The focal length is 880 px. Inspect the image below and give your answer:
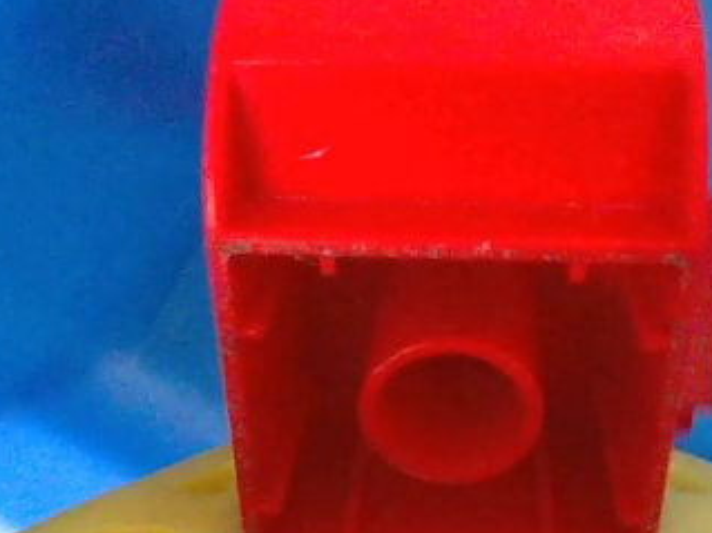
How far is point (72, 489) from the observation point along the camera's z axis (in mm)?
135

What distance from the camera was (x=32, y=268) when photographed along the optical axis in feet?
0.41

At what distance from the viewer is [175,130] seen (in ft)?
0.48

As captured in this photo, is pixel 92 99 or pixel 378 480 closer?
pixel 378 480

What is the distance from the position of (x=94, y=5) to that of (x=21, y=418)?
0.06m

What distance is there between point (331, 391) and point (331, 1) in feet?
0.11

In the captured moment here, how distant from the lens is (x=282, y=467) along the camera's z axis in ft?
0.23

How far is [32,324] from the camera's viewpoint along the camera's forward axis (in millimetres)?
136

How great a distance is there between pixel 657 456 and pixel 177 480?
0.04 m

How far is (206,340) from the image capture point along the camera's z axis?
0.19m

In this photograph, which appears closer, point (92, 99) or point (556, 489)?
point (556, 489)

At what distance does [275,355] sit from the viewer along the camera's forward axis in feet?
0.23

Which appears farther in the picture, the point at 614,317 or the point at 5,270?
the point at 5,270

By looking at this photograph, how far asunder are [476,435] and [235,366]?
21mm

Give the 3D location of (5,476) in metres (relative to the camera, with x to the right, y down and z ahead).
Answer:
(-0.050, 0.030, 0.136)

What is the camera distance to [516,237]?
0.06 meters

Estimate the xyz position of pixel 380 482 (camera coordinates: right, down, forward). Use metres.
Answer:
(0.002, 0.017, 0.074)

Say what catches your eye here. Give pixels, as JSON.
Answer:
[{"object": "red brick", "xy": [454, 273]}]
